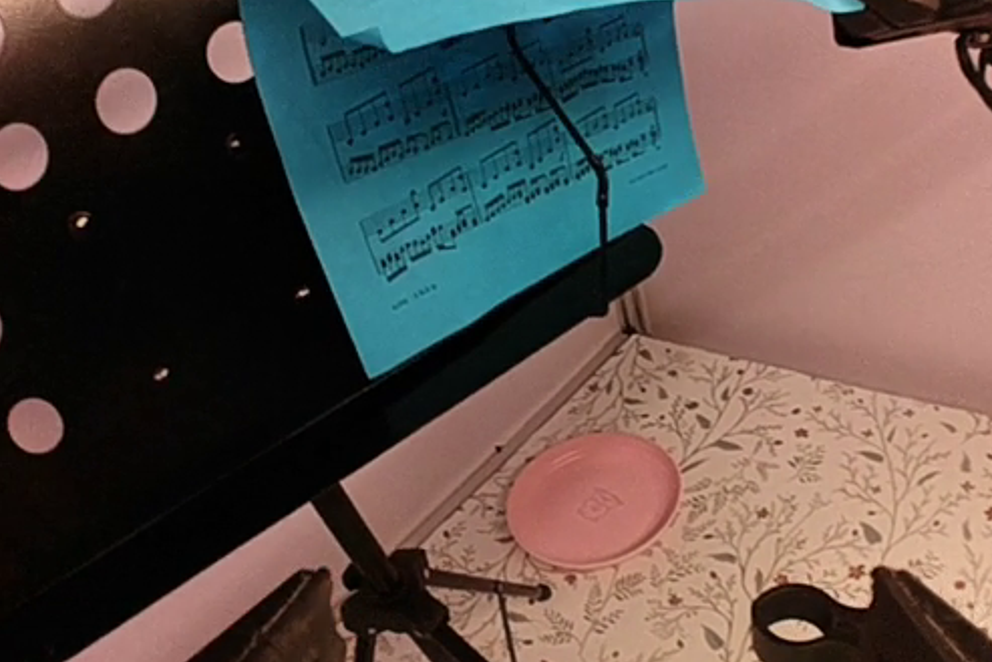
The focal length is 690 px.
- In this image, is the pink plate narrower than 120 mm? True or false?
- false
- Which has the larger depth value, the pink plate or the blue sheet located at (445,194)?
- the pink plate
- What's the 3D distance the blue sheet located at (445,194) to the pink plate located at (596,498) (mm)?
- ~561 mm
